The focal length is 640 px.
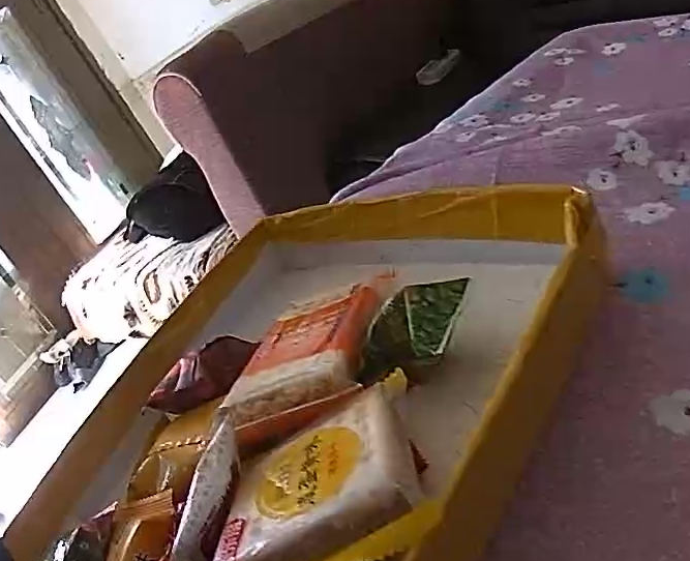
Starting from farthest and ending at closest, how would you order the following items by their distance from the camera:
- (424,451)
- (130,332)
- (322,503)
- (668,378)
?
(130,332)
(424,451)
(668,378)
(322,503)

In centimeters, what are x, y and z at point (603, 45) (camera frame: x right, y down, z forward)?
(25.5, -26.3, 60.2)

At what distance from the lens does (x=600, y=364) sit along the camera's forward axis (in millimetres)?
245

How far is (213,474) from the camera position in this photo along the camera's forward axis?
0.730 ft

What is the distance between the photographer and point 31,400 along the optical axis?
9.401ft

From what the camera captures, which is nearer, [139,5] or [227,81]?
[227,81]

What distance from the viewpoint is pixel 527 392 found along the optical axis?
209mm

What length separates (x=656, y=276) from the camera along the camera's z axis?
0.898 feet

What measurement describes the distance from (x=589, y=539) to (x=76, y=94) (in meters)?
3.469

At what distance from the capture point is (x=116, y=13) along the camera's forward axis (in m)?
2.937

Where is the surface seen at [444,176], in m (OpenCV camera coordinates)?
(0.067, -0.075, 0.442)

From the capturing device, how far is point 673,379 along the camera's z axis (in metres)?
0.219

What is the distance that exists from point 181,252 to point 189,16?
52.98 inches

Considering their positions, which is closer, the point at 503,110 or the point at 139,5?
the point at 503,110

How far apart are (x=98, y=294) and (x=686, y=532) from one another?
8.178 feet

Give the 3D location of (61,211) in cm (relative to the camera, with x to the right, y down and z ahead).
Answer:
(-143.3, -42.6, 303.9)

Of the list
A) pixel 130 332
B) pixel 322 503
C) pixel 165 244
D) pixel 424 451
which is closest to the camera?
pixel 322 503

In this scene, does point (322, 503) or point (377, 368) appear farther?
point (377, 368)

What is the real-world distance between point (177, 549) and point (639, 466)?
16.2 cm

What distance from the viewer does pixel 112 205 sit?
325.5cm

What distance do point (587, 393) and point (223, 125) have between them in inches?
48.60

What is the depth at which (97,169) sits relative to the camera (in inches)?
125.98

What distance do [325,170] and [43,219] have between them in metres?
2.049
